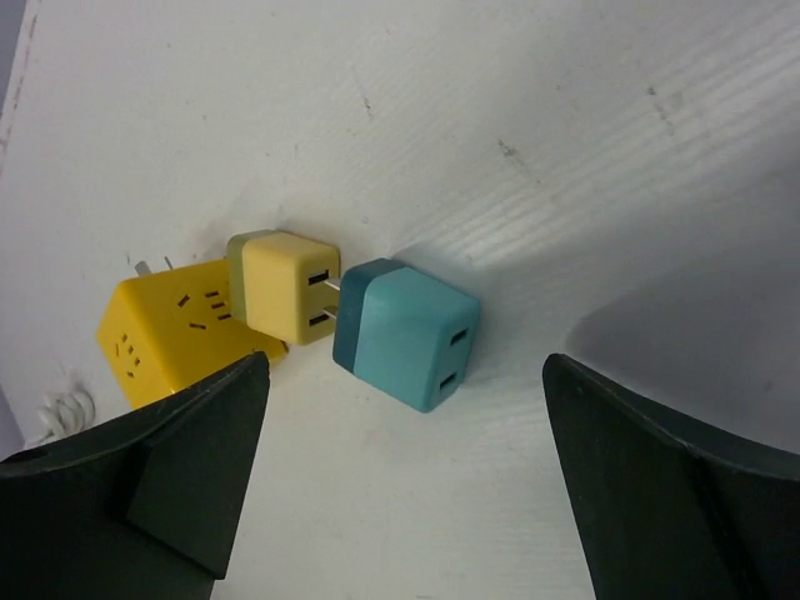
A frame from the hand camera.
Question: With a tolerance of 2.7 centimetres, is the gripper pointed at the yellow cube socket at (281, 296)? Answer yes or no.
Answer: No.

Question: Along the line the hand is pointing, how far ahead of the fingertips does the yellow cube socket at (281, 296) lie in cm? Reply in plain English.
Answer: Depth-wise, along the approach, the yellow cube socket at (281, 296) lies in front of the fingers by 4.7 centimetres.

